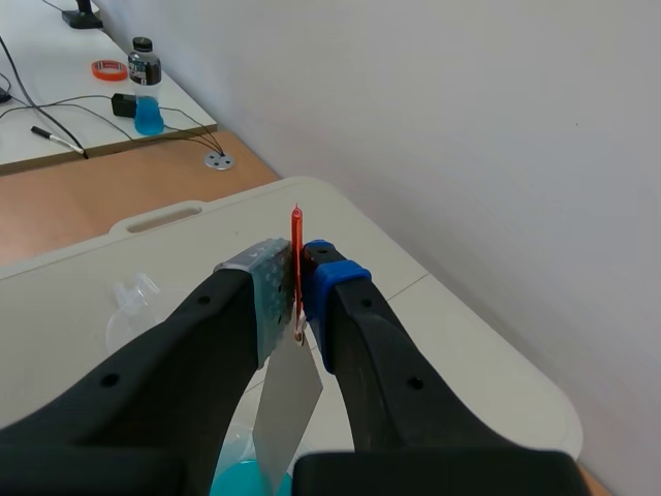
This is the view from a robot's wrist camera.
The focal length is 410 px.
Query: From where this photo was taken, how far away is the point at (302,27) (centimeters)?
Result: 79.8
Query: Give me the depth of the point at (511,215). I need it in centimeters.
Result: 63.3
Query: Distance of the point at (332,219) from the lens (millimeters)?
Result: 639
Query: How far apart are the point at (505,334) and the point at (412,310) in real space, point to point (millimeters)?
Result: 272
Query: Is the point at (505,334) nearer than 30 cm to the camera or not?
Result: No
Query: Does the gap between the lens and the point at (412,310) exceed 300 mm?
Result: Yes
